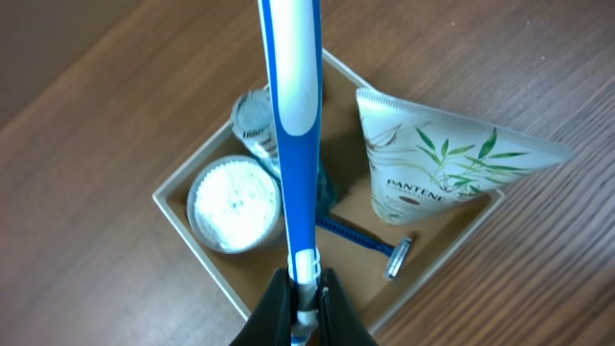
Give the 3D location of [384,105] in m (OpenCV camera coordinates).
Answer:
(0.030, -0.027, 0.123)

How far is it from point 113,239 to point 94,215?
0.142ft

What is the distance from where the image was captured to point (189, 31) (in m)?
0.417

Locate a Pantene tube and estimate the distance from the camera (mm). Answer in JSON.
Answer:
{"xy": [433, 164], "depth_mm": 147}

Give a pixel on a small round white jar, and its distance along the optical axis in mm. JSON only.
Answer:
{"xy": [233, 201], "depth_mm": 261}

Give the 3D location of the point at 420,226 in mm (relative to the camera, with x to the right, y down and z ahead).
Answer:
(109, 51, 304)

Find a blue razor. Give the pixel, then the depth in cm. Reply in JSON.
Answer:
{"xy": [370, 243], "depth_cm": 30.6}

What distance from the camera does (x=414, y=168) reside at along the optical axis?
157 mm

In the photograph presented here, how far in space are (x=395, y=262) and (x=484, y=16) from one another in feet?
0.943

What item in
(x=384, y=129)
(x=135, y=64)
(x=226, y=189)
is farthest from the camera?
(x=135, y=64)

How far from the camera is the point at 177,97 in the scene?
0.395m

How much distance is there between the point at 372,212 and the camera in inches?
12.42

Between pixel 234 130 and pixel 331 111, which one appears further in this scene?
pixel 331 111

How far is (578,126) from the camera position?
0.984ft

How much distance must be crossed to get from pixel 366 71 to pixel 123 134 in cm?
31.4

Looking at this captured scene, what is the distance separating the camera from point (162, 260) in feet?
1.137

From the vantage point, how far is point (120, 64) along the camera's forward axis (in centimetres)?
42.6

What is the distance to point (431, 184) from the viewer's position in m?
0.162

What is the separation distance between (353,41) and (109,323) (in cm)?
42.2

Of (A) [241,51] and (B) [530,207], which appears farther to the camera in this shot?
(A) [241,51]
